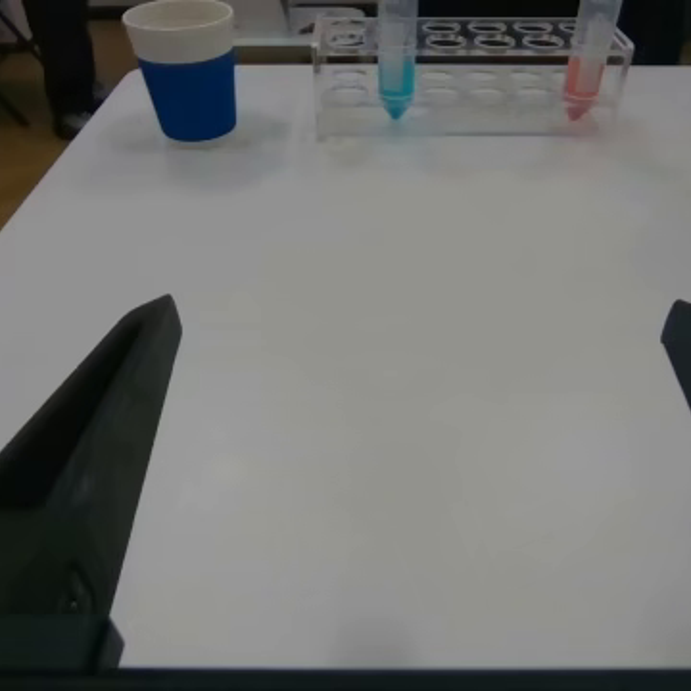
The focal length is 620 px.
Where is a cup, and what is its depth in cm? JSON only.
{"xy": [181, 29], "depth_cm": 41.1}
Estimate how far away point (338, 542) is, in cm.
23.9
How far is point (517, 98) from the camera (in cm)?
48.9
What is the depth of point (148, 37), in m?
0.417
